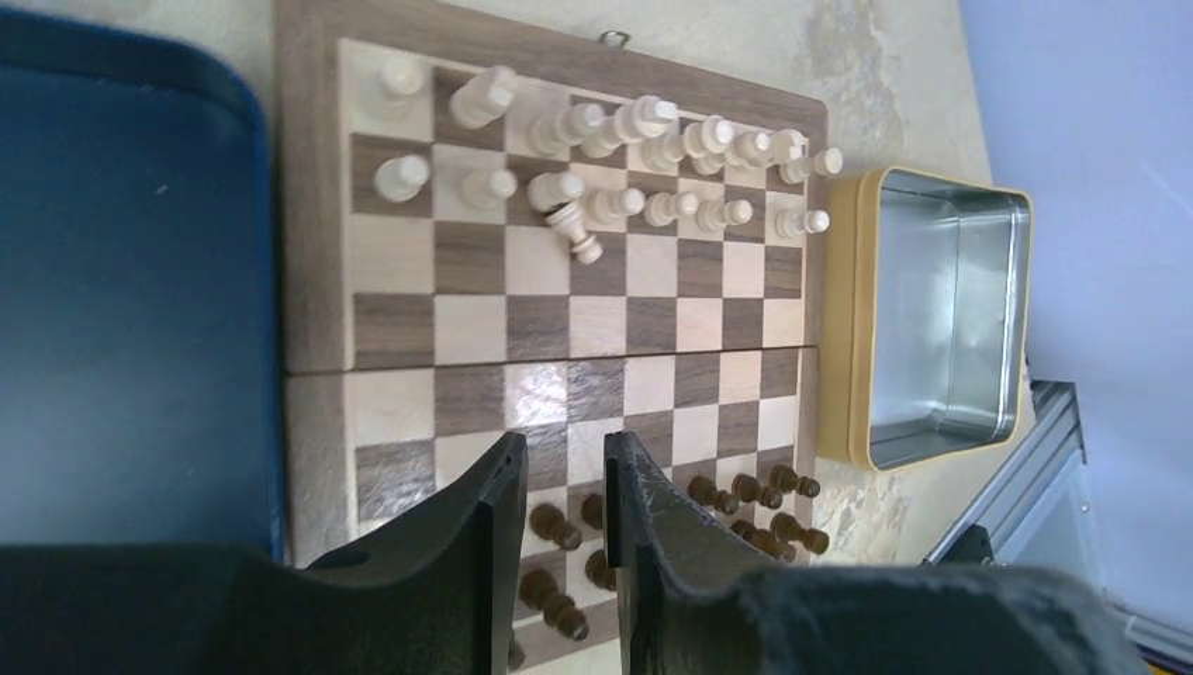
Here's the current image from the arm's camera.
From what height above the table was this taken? 27.2 cm.
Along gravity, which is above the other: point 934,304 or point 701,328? Point 701,328.
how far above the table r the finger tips 14.3 cm.
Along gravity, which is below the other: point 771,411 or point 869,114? Point 869,114.
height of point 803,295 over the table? 2.6 cm.
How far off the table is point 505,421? 2.8 cm.
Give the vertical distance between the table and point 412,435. 2.9 cm.
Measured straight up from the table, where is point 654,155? 3.6 cm.
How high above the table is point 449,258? 2.9 cm.
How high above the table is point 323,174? 3.0 cm.
